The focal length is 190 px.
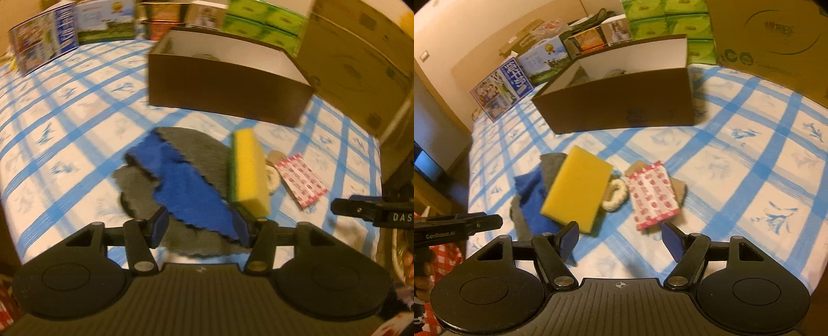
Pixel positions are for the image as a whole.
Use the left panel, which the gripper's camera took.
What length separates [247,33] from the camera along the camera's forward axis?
527 mm

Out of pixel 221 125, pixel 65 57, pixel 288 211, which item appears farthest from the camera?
pixel 65 57

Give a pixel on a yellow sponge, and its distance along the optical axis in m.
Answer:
(249, 173), 0.228 m

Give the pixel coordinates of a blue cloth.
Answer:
[186, 186]

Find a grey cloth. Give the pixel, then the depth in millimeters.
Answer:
[199, 153], 274 millimeters

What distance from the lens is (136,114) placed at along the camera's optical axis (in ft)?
1.19

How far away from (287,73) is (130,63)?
45.5cm

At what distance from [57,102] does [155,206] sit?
38.4 cm

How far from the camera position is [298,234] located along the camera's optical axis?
0.08 m

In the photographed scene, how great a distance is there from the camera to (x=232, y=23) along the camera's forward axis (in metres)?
0.51

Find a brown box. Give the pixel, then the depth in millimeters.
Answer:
(228, 82), 335 millimeters

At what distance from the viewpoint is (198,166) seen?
0.27m

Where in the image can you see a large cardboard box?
(362,67)

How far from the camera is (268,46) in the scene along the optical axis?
47.0 centimetres

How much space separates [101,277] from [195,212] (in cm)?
19.0

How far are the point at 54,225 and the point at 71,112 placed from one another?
0.26 m

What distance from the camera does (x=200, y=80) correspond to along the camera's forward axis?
13.15 inches

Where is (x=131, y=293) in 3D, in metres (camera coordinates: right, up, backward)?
(-0.021, -0.039, -0.045)

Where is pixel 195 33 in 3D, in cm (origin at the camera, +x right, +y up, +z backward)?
(-1.7, 36.8, -45.5)

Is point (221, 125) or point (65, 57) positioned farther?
point (65, 57)

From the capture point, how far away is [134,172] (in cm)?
26.5

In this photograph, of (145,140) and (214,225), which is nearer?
(214,225)
